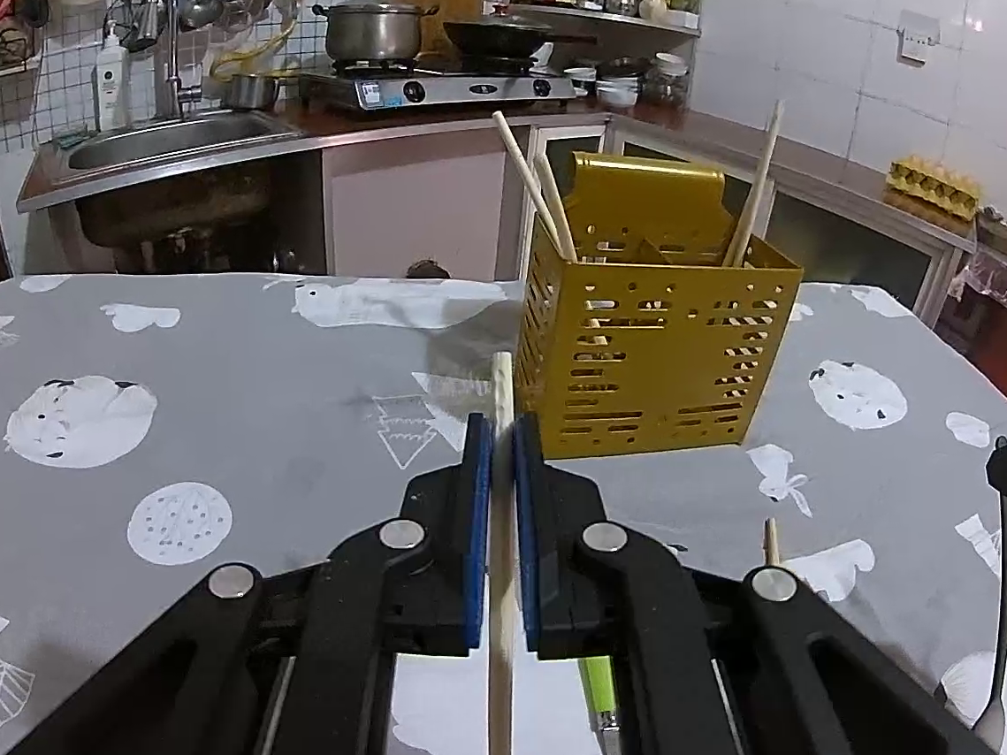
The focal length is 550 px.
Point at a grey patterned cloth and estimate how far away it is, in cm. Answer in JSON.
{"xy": [95, 441], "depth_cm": 26.8}
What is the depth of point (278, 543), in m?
0.241
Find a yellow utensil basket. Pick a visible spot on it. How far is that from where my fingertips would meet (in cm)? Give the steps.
Where the fingertips would meet: at (499, 439), depth ≈ 13.1 cm
Yellow utensil basket: at (650, 345), depth ≈ 29.2 cm
Ahead = object depth - fingertip depth = 29.2 - 13.1 = 16.1 cm
Right of the fingertips ≈ 8.2 cm
Down from the fingertips ≈ -0.8 cm
Distance = √(ahead² + right² + down²) = √(16.1² + 8.2² + (-0.8)²) = 18.1 cm
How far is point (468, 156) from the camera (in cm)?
134.3
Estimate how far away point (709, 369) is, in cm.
30.8
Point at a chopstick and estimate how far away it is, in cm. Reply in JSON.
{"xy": [738, 246], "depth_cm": 34.1}
